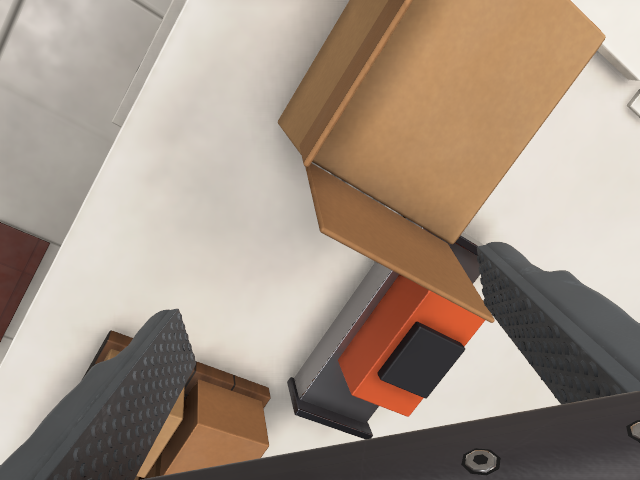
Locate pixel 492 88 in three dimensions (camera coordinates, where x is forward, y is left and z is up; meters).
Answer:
(0.378, -0.132, 0.116)

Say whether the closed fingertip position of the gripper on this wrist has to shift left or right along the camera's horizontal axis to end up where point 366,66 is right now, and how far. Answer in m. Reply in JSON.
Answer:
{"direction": "right", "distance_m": 0.022}

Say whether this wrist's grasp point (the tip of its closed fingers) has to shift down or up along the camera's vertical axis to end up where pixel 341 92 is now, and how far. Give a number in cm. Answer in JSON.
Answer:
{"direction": "up", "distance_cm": 11.5}

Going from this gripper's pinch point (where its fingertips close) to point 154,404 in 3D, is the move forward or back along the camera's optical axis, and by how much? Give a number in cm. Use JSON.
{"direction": "back", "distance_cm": 3.3}

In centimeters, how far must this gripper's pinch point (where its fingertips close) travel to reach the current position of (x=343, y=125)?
21.1

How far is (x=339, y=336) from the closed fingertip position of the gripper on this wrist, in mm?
388

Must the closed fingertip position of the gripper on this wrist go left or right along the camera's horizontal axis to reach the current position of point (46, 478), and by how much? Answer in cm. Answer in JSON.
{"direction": "left", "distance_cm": 5.9}

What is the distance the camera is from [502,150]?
401 mm

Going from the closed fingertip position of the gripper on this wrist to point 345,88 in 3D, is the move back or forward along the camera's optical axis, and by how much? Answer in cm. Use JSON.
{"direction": "forward", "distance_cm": 11.1}

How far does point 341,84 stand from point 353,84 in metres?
0.050

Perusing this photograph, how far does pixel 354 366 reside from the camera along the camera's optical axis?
1.734ft

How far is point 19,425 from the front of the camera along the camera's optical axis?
0.555 m

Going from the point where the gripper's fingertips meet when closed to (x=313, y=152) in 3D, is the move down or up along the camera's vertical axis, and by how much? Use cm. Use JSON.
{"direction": "up", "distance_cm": 7.6}

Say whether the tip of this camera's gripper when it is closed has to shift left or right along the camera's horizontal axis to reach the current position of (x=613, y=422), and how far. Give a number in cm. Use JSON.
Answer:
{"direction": "right", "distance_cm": 3.4}

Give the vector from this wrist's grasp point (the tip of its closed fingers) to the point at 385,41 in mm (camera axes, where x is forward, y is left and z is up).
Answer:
(87, -32, 134)

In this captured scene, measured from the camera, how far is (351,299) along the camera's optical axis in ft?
1.890

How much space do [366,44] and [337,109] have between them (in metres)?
0.065

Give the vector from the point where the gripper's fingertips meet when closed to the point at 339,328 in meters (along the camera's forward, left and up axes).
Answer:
(0.386, -0.018, -0.077)

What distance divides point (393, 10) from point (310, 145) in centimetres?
9.0

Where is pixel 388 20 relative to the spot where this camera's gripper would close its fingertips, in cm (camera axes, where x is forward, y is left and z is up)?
(9.7, -3.5, 15.0)
